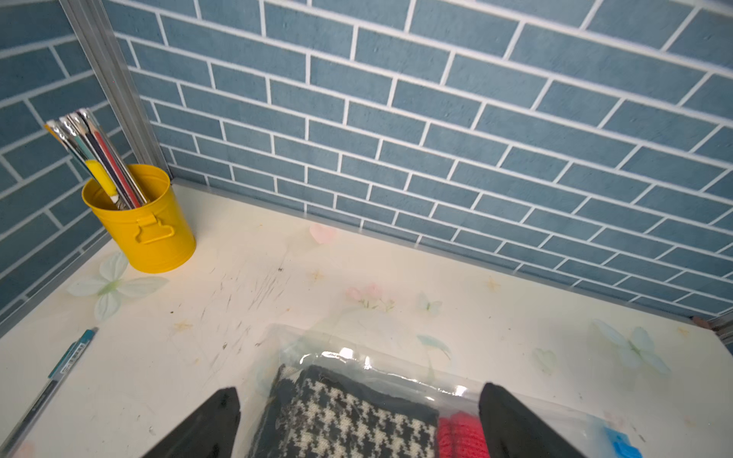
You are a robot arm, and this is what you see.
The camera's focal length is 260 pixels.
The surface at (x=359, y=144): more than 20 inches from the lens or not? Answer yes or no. No
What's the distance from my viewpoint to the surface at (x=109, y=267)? Roughly 37.3 centimeters.
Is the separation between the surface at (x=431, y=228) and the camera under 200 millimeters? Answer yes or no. No
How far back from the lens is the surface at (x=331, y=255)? It's roughly 45.3 centimeters from the lens.
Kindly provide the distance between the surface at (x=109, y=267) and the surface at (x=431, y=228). 52.0 centimeters or so.
